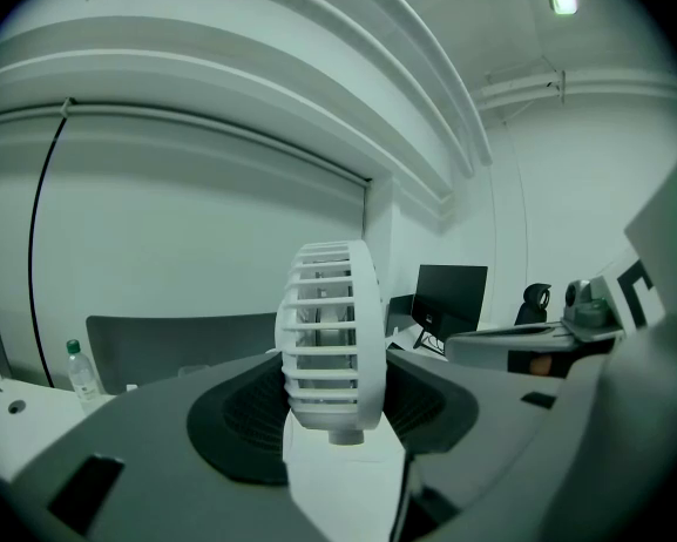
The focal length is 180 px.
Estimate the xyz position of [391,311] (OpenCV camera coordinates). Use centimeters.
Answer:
(30.6, 23.5, 99.9)

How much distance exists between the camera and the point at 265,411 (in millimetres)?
64

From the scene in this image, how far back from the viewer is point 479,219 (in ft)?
4.66

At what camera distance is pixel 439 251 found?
165.1cm

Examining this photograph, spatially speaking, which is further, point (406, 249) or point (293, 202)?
point (406, 249)

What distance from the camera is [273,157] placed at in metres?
0.73

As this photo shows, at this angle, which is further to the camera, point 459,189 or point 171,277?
point 459,189

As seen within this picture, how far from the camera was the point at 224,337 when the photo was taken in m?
0.43

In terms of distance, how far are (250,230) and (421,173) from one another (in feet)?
4.55

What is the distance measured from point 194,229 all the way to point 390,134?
1156 millimetres

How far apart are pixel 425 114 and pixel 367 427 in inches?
46.07

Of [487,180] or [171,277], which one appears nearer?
[171,277]

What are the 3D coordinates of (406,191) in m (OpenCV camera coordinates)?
(0.499, -0.574, 1.184)

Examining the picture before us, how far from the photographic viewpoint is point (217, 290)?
62.8cm

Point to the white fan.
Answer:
(330,317)

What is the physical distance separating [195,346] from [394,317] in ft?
3.19

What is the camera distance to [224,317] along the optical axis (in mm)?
430

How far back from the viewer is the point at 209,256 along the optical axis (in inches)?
23.55
